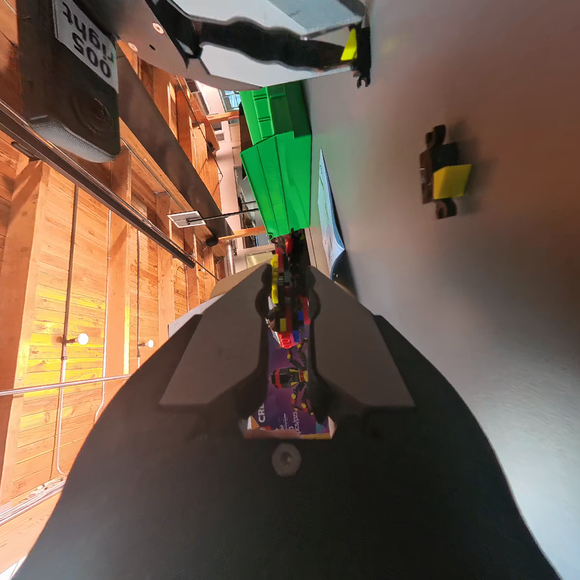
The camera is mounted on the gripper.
additional distance the point at (83, 73) beyond the point at (466, 338): 6 cm
proximity winner the point at (38, 145) vs the point at (291, 157): The point at (291, 157)
estimated depth of the point at (71, 63): 14 cm
depth of the point at (474, 193): 7 cm
viewer distance to the point at (246, 337): 8 cm
the point at (71, 63) to the point at (474, 193) dist: 21 cm
